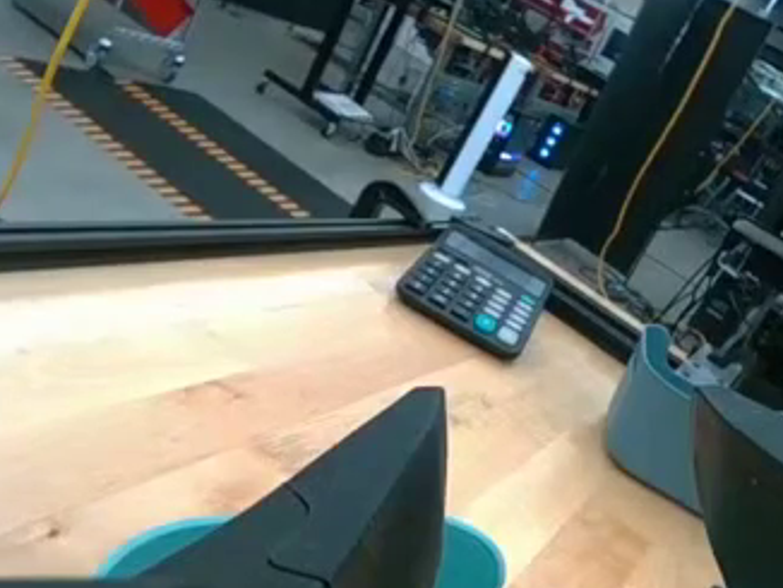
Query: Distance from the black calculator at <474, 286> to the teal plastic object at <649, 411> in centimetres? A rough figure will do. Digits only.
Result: 21
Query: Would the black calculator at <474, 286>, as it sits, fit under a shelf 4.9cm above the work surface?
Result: yep
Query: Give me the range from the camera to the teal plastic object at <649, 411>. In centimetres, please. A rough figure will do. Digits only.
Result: 56
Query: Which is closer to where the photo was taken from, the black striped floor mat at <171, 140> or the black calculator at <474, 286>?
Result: black calculator
